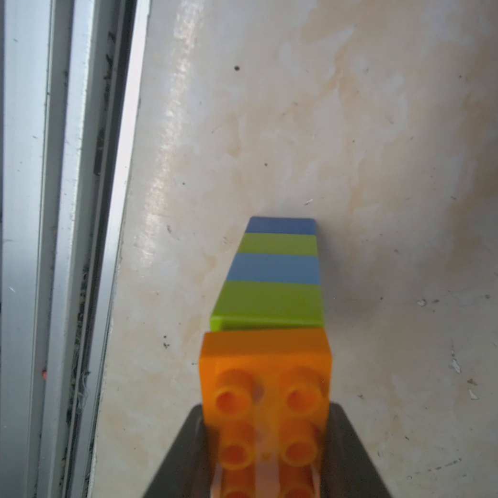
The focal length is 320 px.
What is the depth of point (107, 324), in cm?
19.3
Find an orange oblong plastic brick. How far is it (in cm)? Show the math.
Position in the image: (264, 371)
Endpoints: (204, 415), (328, 412)
Size in the image = √((328 - 204)² + (415 - 412)²) = 124 px
Actual size ≈ 2.9 cm
Depth = focal length × actual size / size in the image = 320 × 2.9 / 124 = 7.5 cm
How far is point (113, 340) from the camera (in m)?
0.193
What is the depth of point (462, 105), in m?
0.135
